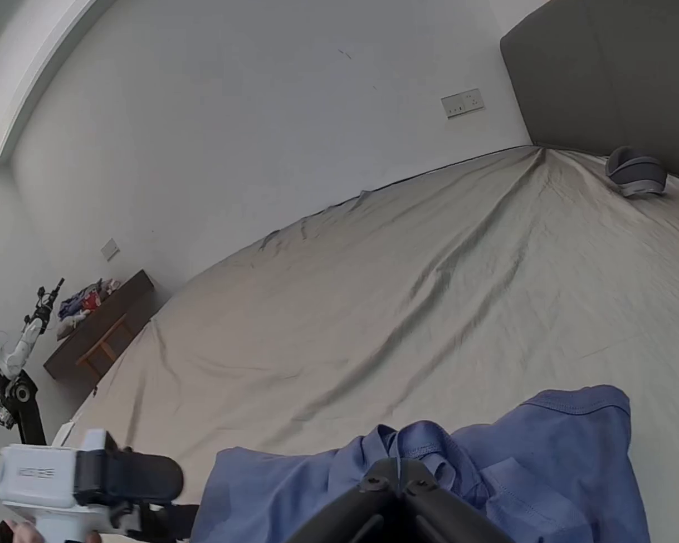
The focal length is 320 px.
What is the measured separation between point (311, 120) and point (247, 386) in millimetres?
1253

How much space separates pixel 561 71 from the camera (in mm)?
684

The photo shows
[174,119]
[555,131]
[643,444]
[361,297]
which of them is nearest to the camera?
[643,444]

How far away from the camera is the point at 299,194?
59.60 inches

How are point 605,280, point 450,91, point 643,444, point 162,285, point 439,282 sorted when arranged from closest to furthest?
point 643,444
point 605,280
point 439,282
point 450,91
point 162,285

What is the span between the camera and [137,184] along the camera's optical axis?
1.60 m

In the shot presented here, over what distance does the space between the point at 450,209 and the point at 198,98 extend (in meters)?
1.38

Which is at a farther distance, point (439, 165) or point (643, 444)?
point (439, 165)

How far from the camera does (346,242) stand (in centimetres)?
86.1

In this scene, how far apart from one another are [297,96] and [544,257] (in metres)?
1.31

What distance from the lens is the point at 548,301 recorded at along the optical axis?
0.990 feet

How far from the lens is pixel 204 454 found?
35.4 centimetres

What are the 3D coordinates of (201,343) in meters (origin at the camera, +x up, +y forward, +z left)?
(-0.161, 0.721, 0.341)

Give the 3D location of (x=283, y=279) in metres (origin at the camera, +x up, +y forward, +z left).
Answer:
(-0.018, 0.830, 0.148)

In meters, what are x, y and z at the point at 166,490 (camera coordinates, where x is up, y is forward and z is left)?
(-0.147, 0.172, 0.135)

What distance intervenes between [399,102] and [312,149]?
1.430 feet

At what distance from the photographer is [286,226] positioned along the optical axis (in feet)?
5.21

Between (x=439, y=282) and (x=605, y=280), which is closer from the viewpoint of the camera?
(x=605, y=280)

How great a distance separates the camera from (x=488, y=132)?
1.24m

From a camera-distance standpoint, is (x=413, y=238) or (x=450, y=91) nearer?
(x=413, y=238)

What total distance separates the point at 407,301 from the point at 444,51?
1.26m

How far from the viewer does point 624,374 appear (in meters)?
0.18

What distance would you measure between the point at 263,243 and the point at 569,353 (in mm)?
1372
